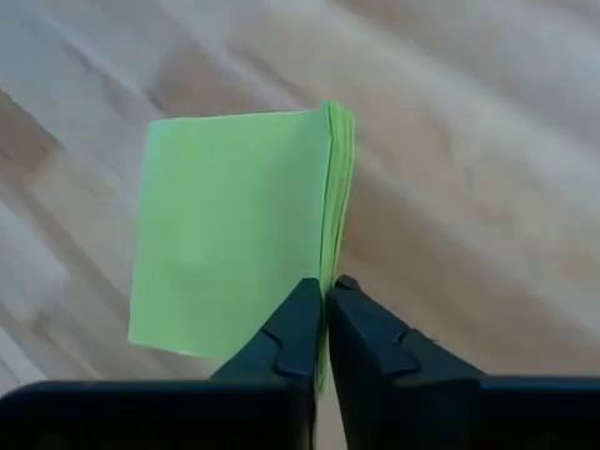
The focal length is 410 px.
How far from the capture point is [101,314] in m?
0.185

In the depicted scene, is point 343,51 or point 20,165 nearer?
point 343,51

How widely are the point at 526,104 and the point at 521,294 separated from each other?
7.7cm

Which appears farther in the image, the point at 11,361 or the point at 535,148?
the point at 11,361

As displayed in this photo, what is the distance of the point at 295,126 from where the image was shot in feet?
0.457

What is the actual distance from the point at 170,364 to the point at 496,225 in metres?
0.148

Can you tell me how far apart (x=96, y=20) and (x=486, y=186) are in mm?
212

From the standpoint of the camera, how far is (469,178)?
0.168 m

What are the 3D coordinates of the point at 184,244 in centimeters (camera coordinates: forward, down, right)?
(14.5, 0.7, -4.1)

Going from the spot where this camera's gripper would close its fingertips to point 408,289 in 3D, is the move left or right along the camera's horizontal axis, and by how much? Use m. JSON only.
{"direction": "right", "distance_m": 0.036}

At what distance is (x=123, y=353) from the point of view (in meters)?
0.180

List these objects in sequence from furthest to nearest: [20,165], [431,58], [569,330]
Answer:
1. [20,165]
2. [431,58]
3. [569,330]

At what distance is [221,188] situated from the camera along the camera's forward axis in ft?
0.470

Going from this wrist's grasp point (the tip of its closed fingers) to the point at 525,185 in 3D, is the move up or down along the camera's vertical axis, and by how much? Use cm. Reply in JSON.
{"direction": "up", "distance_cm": 3.5}

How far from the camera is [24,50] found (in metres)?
0.220

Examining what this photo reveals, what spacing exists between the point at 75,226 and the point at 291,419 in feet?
0.636

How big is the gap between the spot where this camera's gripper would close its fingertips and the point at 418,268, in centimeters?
6.9

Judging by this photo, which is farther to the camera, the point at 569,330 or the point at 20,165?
the point at 20,165

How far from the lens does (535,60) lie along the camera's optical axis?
0.561 feet

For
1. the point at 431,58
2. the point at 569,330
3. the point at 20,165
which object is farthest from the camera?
the point at 20,165

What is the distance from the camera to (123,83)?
204mm

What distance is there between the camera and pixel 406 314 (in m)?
0.163

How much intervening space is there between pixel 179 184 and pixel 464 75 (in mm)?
127

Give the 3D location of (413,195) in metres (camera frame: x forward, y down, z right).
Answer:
(0.170, -0.012, 0.047)

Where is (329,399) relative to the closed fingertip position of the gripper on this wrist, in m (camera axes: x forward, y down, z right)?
(0.053, 0.051, 0.004)

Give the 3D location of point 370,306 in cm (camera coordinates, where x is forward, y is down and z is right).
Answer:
(8.7, 1.7, 1.5)
